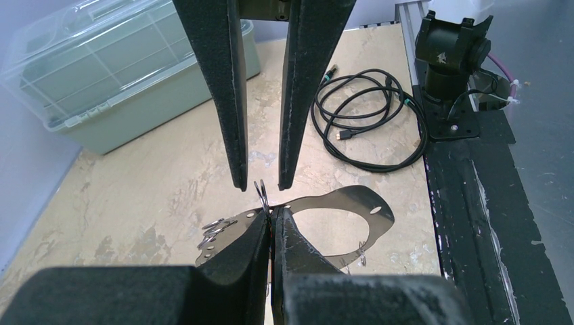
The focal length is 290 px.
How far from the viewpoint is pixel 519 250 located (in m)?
0.34

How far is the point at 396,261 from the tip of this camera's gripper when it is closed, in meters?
0.28

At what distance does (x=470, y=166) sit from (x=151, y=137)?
1.941ft

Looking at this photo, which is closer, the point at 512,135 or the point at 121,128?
the point at 512,135

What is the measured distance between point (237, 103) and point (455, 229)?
14.60 inches

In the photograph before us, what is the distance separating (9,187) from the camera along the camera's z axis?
1.801 feet

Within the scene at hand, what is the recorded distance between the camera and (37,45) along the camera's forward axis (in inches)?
19.25

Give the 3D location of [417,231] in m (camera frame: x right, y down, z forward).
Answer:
(0.167, 0.088, 0.383)

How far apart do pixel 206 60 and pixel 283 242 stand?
0.06 metres

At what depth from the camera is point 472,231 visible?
36.4 centimetres

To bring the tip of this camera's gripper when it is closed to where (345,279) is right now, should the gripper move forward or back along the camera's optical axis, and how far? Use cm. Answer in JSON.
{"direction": "back", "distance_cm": 11.5}

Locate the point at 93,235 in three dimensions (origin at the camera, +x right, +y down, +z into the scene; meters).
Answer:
(-0.349, 0.124, 0.507)

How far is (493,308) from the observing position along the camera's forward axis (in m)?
0.32

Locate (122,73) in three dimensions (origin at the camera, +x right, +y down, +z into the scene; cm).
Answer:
(-30.1, -16.2, 51.2)

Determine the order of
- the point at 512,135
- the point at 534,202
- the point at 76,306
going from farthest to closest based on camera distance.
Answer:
the point at 512,135 > the point at 534,202 > the point at 76,306

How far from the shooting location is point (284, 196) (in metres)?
0.46

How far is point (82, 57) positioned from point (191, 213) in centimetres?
31.2

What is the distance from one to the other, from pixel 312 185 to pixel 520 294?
28.3 cm

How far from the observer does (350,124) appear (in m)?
0.51

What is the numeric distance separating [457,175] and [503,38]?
314 mm

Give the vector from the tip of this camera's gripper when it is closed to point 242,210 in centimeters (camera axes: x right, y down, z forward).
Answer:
(-7.0, 4.8, 31.7)

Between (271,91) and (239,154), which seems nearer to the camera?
(239,154)

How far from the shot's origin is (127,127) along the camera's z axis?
0.59 m

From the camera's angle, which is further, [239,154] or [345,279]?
[239,154]

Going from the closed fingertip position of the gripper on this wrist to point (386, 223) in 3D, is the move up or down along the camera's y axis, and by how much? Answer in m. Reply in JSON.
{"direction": "down", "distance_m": 0.056}

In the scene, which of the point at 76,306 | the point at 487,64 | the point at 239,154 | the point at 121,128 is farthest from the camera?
the point at 121,128

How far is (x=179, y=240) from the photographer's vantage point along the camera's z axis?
1.508 ft
